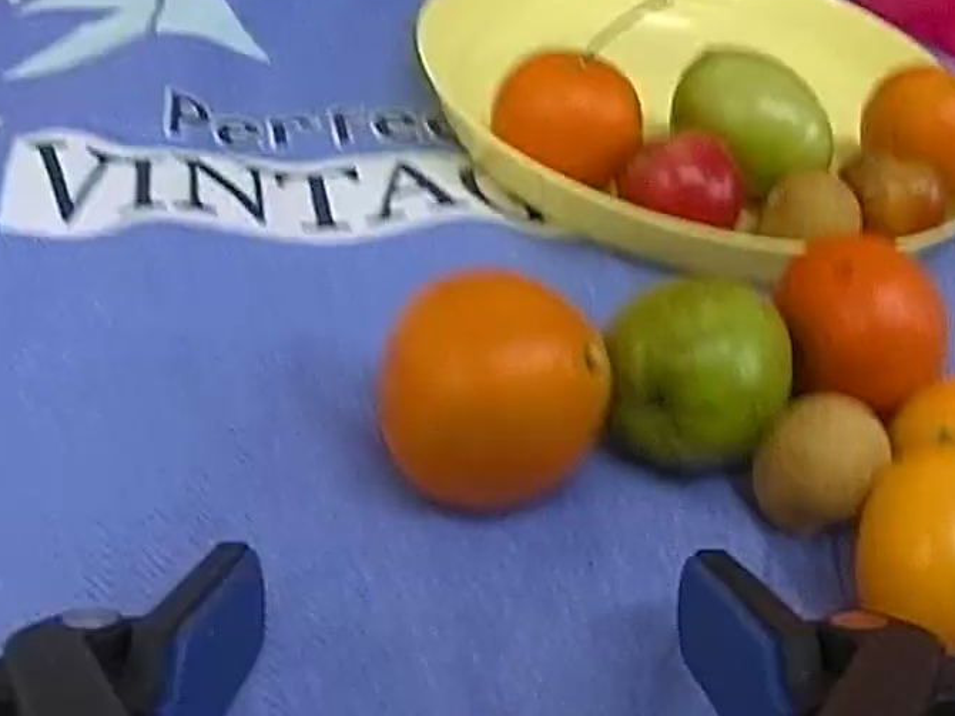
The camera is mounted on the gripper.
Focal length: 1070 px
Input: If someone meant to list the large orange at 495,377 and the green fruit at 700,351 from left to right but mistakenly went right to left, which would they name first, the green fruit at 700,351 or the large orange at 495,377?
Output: the green fruit
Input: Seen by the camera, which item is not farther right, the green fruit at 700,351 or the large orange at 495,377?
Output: the large orange
